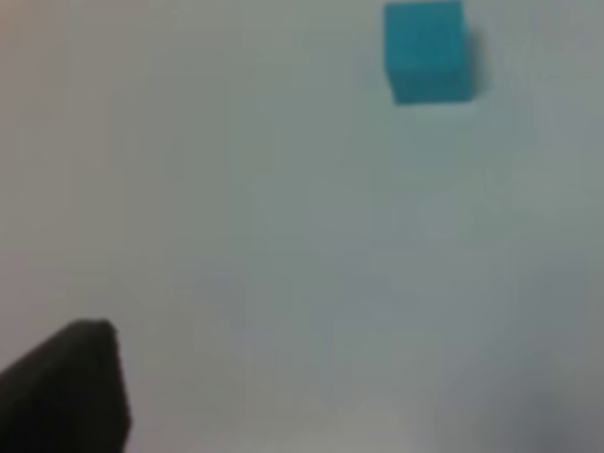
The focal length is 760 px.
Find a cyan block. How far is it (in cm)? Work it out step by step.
Location: (429, 64)
Edges: (425, 3), (430, 102)
Apparent span = sqrt((430 - 425)**2 + (102 - 3)**2) = 99 px
Physical span ~ 4.7 cm
Distance from the camera = focal length * physical span / apparent span = 760 * 4.7 / 99 = 36.1 cm
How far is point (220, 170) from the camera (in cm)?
37.1
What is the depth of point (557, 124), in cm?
35.5
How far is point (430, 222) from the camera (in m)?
0.340
